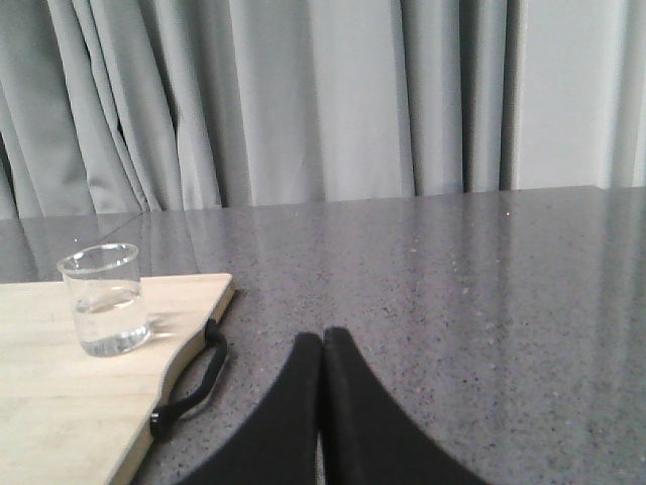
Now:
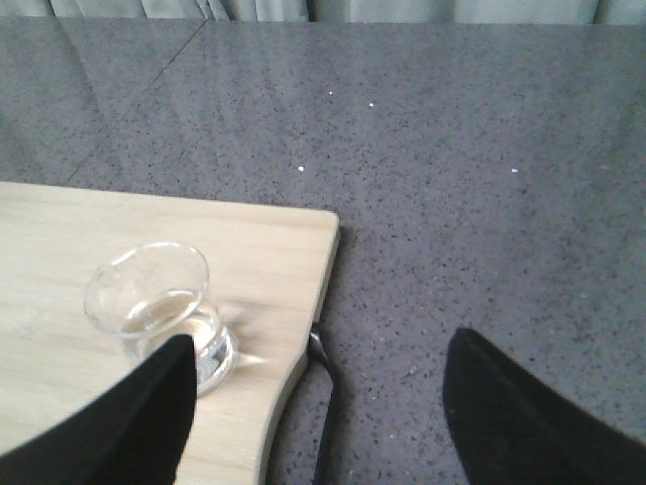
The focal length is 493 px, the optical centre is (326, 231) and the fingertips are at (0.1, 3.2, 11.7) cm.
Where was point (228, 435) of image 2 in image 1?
[143, 364]
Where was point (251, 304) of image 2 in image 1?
[166, 314]
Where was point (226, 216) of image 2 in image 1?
[151, 282]
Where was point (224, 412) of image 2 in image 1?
[141, 356]
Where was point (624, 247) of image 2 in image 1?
[421, 279]
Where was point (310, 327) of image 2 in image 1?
[207, 319]
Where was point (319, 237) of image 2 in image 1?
[217, 283]
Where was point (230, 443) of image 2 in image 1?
[144, 367]
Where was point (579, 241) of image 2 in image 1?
[393, 280]
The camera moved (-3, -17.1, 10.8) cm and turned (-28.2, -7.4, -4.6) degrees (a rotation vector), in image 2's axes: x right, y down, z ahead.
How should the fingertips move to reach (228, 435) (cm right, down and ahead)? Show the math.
Same point in image 1: (143, 364)
Lens distortion: small
With the camera's turn undone = (143, 364) rotated by (28.2, 7.4, 4.6) degrees = (214, 104)
Parallax in y = 104 - 435 = -331 px
Pixels from centre = 104 - 231 = -127 px
Depth = (focal length × move down - pixels from centre × move ahead) / parallax = (493 × (-17.1) - (-127) × 10.8) / (-331) = (-8430.3 - (-1371.6)) / (-331) = -7058.7 / (-331) = 21.3 cm
Right of the camera = (x - centre x) × depth / focal length = (228 - 326) × 21.3 / 493 = -4.2 cm
Down from the camera = (y - centre y) × depth / focal length = (435 - 231) × 21.3 / 493 = 8.8 cm
From the fingertips = (right, down, depth) - fingertips = (-4.2, 8.8, 21.3) - (0.1, 3.2, 11.7) = (-4.3, 5.6, 9.6) cm
Would the fingertips close on that exact spot? no
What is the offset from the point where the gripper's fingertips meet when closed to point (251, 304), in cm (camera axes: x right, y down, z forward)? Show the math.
Same point in image 1: (166, 314)
Lens distortion: small
With the camera's turn undone = (166, 314) rotated by (28.2, 7.4, 4.6) degrees = (233, 55)
Parallax in y = 55 - 304 = -249 px
Pixels from centre = 55 - 231 = -176 px
Depth = (focal length × move down - pixels from centre × move ahead) / parallax = (493 × (-17.1) - (-176) × 10.8) / (-249) = (-8430.3 - (-1900.8)) / (-249) = -6529.5 / (-249) = 26.2 cm
Right of the camera = (x - centre x) × depth / focal length = (251 - 326) × 26.2 / 493 = -4.0 cm
Down from the camera = (y - centre y) × depth / focal length = (304 - 231) × 26.2 / 493 = 3.9 cm
From the fingertips = (right, down, depth) - fingertips = (-4.0, 3.9, 26.2) - (0.1, 3.2, 11.7) = (-4.1, 0.7, 14.5) cm
Would the fingertips close on that exact spot? no
